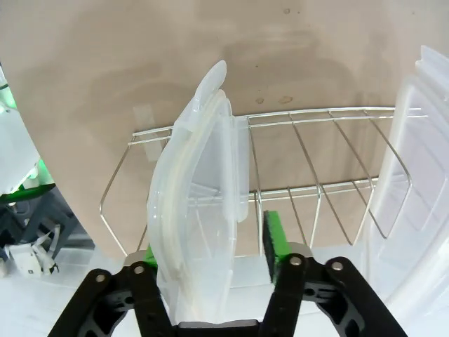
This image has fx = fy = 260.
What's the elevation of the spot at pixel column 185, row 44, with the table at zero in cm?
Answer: The spot at pixel column 185, row 44 is 0.0 cm above the table.
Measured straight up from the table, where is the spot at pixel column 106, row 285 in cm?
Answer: The spot at pixel column 106, row 285 is 16.7 cm above the table.
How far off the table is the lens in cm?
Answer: The camera is 21.1 cm above the table.
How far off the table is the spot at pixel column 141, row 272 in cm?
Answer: Measured up from the table, the spot at pixel column 141, row 272 is at 15.8 cm.
